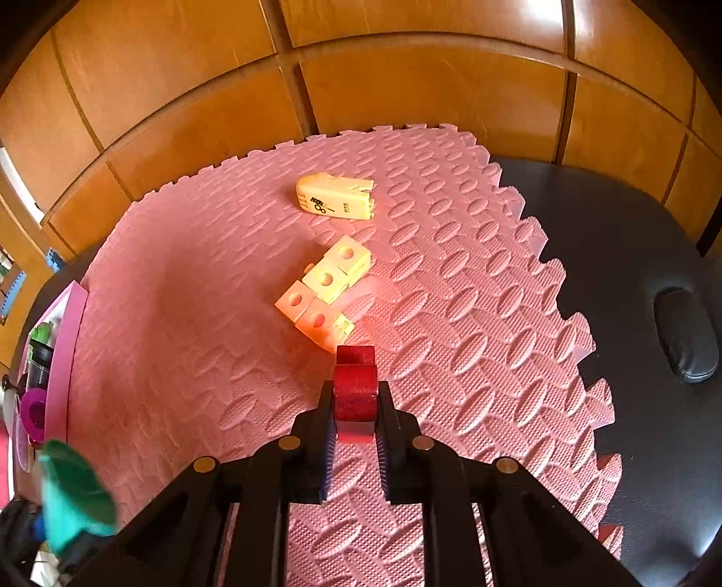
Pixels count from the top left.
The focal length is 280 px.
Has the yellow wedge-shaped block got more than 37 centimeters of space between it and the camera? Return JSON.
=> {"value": false}
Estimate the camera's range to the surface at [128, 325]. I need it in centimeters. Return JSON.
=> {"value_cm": 19.4}
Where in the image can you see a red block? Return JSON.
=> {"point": [355, 391]}
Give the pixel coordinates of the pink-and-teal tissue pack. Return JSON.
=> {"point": null}
